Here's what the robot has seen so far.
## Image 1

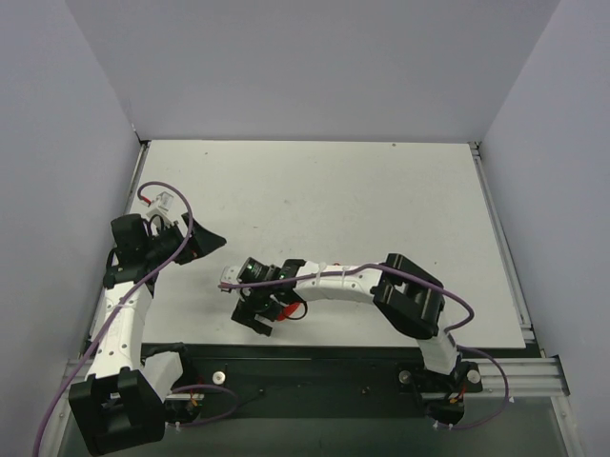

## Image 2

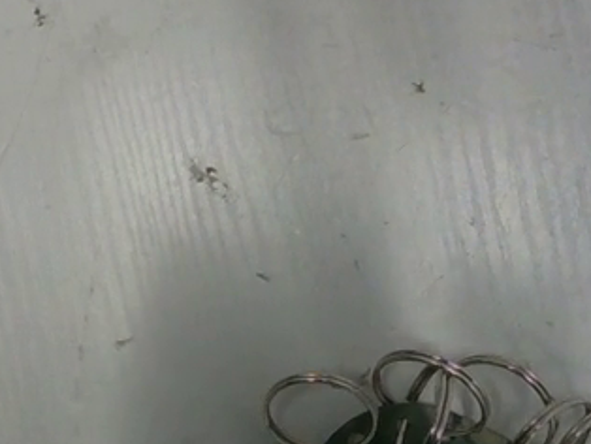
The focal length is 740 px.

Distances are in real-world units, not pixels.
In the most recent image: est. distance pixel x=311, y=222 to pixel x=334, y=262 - 0.9 centimetres
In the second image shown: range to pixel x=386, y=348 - 15.2 centimetres
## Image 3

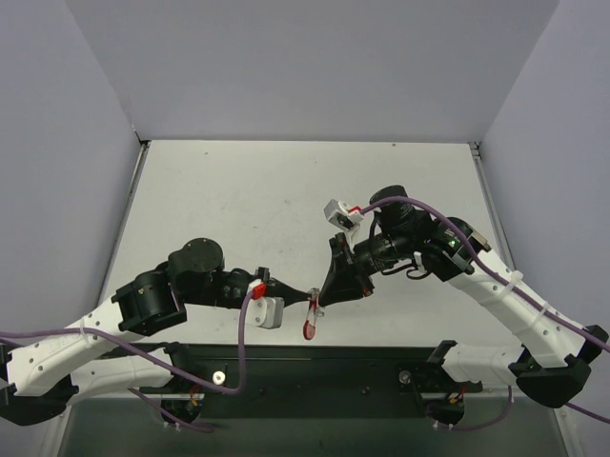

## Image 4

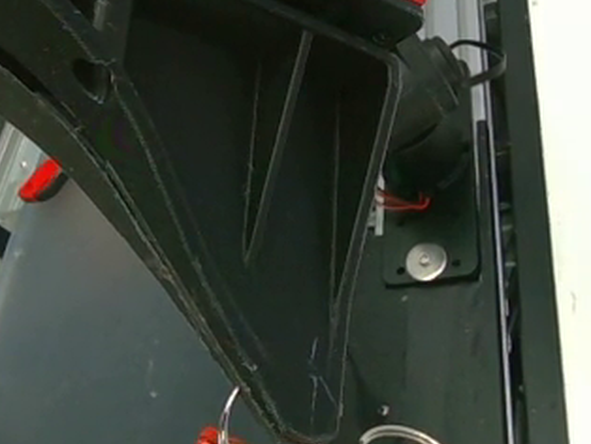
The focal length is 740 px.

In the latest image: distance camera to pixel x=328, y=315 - 14.0 centimetres
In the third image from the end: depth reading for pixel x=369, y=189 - 15.0 centimetres
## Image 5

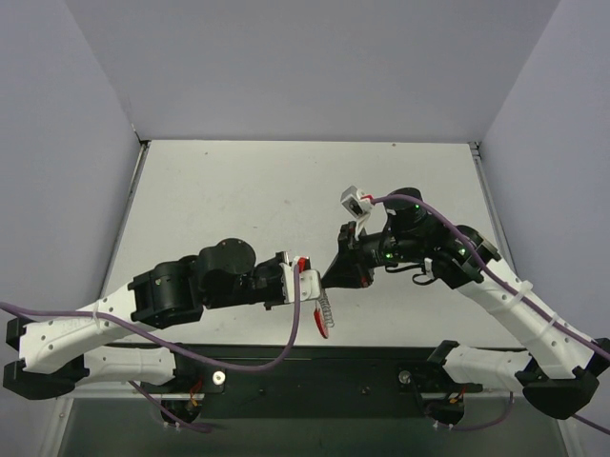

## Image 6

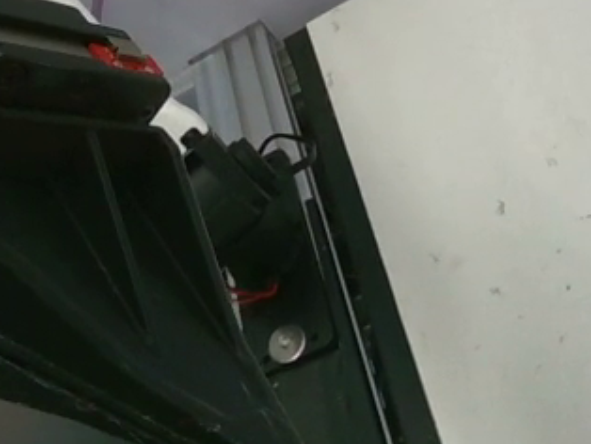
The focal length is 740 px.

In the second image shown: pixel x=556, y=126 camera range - 14.7 centimetres
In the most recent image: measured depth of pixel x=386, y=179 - 53.1 centimetres
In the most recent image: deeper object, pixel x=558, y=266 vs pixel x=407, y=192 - pixel x=407, y=192
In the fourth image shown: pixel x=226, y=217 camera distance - 13.0 centimetres
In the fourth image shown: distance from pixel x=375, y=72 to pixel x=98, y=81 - 5.6 centimetres
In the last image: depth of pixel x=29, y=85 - 12.7 centimetres
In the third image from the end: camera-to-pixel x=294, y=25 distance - 13.5 centimetres
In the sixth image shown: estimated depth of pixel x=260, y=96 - 60.8 centimetres
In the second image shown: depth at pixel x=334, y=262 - 15.2 centimetres
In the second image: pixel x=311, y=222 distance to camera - 15.2 centimetres
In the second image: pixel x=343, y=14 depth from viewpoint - 14.9 centimetres
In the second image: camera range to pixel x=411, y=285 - 15.1 centimetres
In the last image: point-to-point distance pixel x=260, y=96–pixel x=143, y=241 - 47.0 centimetres
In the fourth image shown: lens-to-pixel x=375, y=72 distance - 14.6 centimetres
